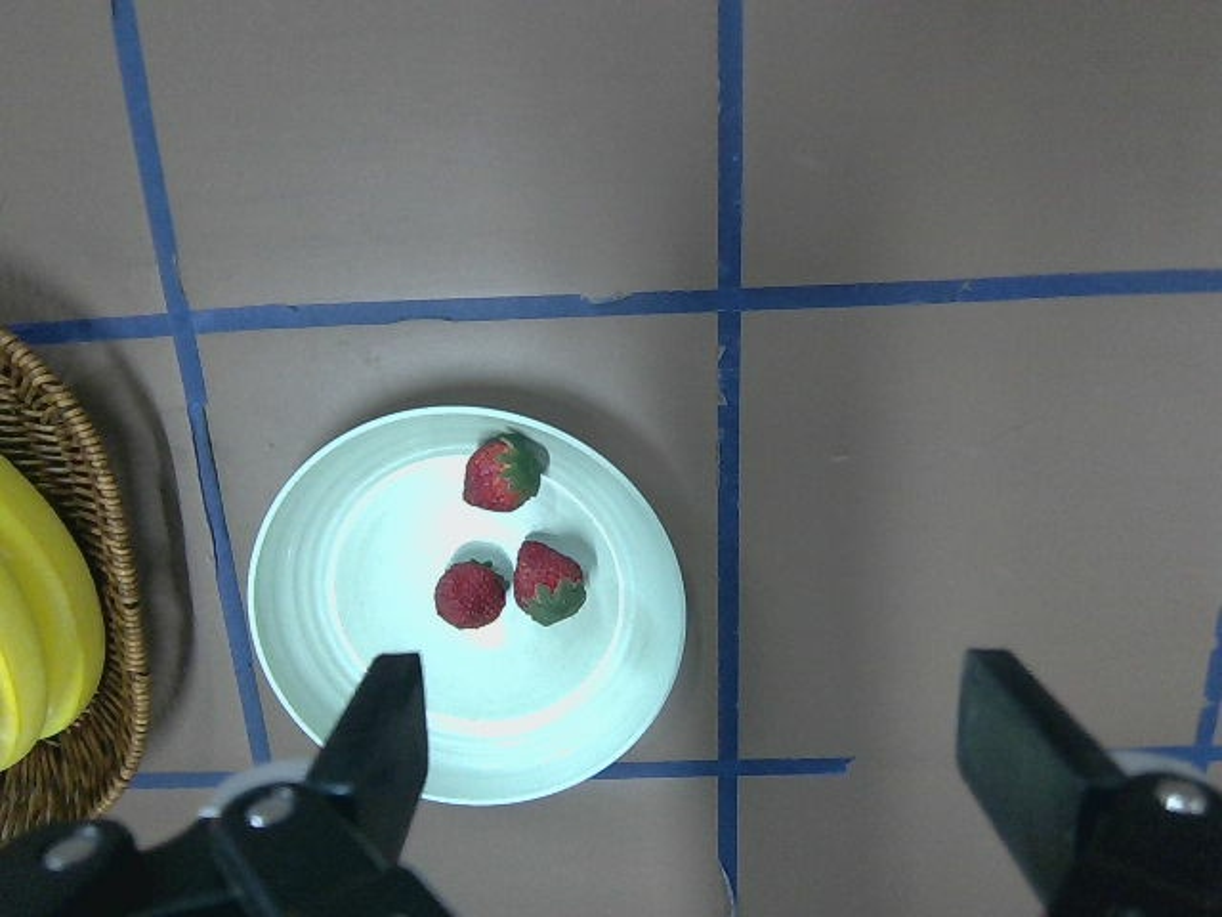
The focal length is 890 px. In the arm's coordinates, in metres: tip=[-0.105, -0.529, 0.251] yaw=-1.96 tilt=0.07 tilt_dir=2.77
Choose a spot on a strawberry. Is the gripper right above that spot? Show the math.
Strawberry: pixel (548, 581)
Spot straight below the gripper: (663, 392)
Error right in the picture ≈ -0.051 m
Error up in the picture ≈ -0.076 m
Picture right, in the arm's axes = (cos(yaw), sin(yaw)) = (cos(-1.96), sin(-1.96)) = (-0.379, -0.925)
Picture up, in the arm's axes = (-sin(yaw), cos(yaw)) = (0.925, -0.379)
Move = error right × picture right + error up × picture up = -0.051 × (-0.379, -0.925) + (-0.076) × (0.925, -0.379) = (-0.051, 0.076) m
Target = tip + move = (-0.105, -0.529) + (-0.051, 0.076) = (-0.156, -0.453) m
Distance to move = √((-0.051)² + 0.076²) = 0.092 m
Lined up (within 0.02 m)? 0.092 ≥ 0.02, so no
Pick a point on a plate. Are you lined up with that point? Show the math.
Plate: pixel (531, 705)
Spot straight below the gripper: (663, 392)
Error right in the picture ≈ -0.065 m
Error up in the picture ≈ -0.154 m
Picture right, in the arm's axes = (cos(yaw), sin(yaw)) = (cos(-1.96), sin(-1.96)) = (-0.379, -0.925)
Picture up, in the arm's axes = (-sin(yaw), cos(yaw)) = (0.925, -0.379)
Move = error right × picture right + error up × picture up = -0.065 × (-0.379, -0.925) + (-0.154) × (0.925, -0.379) = (-0.118, 0.118) m
Target = tip + move = (-0.105, -0.529) + (-0.118, 0.118) = (-0.223, -0.411) m
Distance to move = √((-0.118)² + 0.118²) = 0.167 m
Lined up (within 0.02 m)? 0.167 ≥ 0.02, so no
